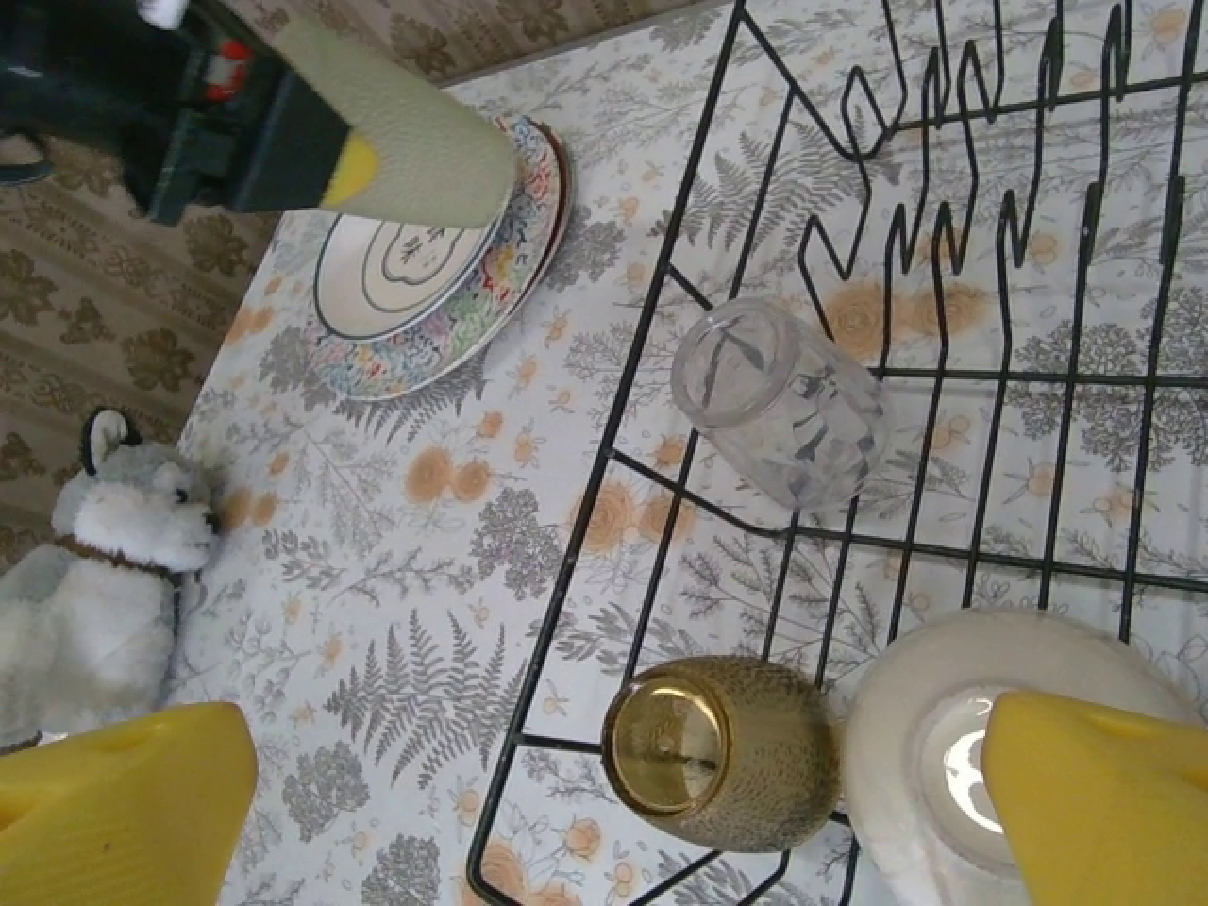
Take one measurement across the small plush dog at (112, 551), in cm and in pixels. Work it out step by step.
Actual size: about 21.5 cm
Endpoints: (47, 731), (152, 442)
Apparent size = sqrt((152 - 47)^2 + (731 - 442)^2) = 307 px
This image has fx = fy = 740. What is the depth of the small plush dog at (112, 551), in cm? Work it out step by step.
Depth = focal length * actual size / apparent size = 740 * 21.5 / 307 = 51.8 cm
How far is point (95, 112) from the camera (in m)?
0.234
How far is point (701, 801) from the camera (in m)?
0.227
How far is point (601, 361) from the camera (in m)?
0.461
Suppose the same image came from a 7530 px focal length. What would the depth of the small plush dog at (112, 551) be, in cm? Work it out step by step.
Depth = focal length * actual size / apparent size = 7530 * 21.5 / 307 = 527.3 cm
